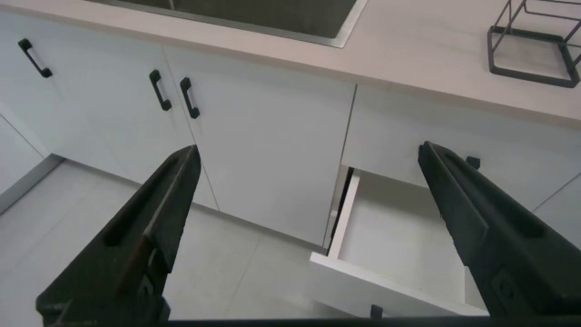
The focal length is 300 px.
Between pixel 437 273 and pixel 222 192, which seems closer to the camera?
pixel 437 273

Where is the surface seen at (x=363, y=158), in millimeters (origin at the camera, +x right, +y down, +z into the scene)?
(163, -12, 632)

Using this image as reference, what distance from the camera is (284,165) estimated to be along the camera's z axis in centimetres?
74.5

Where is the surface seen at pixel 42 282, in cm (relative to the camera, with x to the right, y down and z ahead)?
(-82.6, 40.3, 103.3)

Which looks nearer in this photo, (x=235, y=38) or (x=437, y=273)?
(x=235, y=38)

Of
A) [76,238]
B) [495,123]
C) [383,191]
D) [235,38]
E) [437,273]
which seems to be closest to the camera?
[495,123]

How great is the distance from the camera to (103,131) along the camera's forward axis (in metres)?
0.94

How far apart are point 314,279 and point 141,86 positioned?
0.59 m

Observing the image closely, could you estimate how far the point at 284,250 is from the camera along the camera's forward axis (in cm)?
109.7

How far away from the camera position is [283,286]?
3.352 feet

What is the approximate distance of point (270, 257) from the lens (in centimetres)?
108.1

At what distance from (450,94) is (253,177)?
527 millimetres

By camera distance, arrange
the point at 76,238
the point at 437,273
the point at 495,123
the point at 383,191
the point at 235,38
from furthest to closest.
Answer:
1. the point at 76,238
2. the point at 383,191
3. the point at 437,273
4. the point at 235,38
5. the point at 495,123

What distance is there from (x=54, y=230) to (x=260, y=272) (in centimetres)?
80.2

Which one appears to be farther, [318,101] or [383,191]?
[383,191]

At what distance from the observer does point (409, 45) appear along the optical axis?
0.55 m

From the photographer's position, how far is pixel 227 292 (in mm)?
1013

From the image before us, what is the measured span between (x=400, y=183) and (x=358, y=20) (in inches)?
17.98

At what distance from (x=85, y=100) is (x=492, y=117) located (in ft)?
3.18

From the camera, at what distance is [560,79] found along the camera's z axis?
456 millimetres

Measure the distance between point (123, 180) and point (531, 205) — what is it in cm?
135.2

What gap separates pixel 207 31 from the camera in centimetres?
57.4

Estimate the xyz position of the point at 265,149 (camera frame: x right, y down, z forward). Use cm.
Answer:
(-4.8, -3.6, 72.3)
